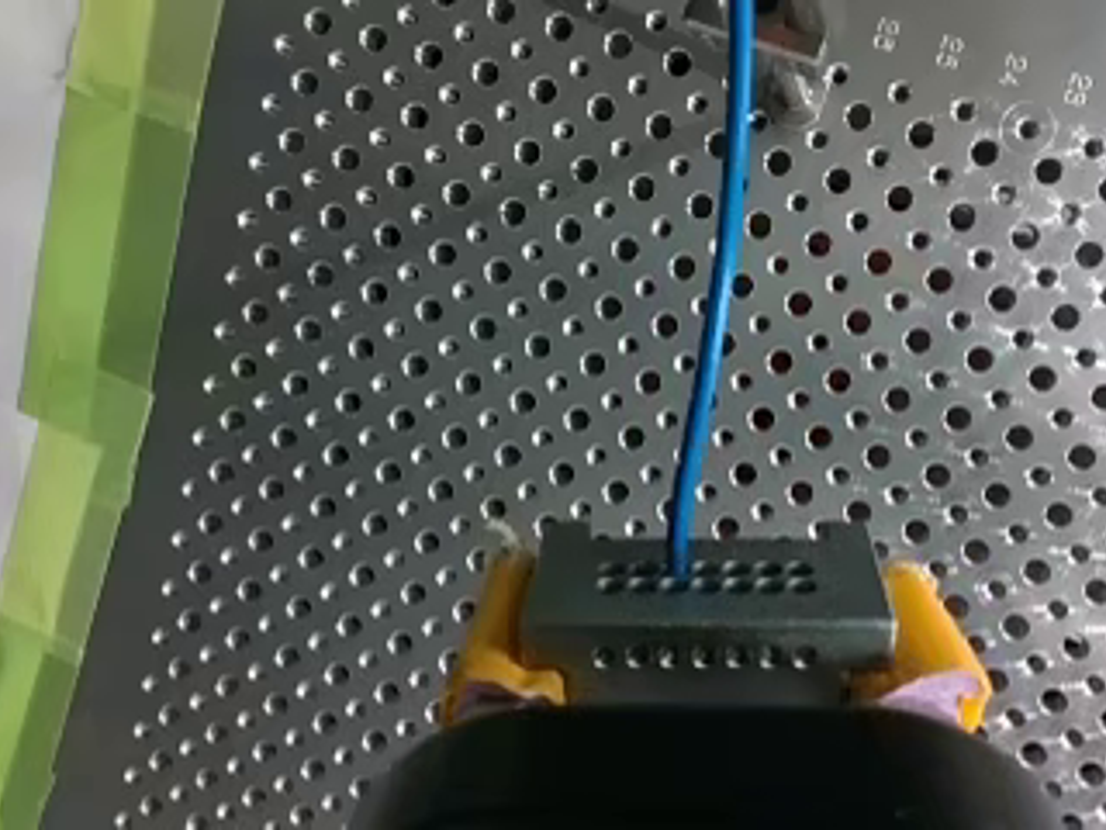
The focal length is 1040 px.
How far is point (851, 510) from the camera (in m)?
0.351
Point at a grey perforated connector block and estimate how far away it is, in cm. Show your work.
Location: (755, 631)
Opposite edges: (523, 613), (889, 613)
Size in pixels = 889 - 523 = 366 px
True size ≈ 4.1 cm
Depth = focal length · true size / size in pixels = 1040 · 4.1 / 366 = 11.7 cm
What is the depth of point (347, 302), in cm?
36.1
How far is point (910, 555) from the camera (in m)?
0.345
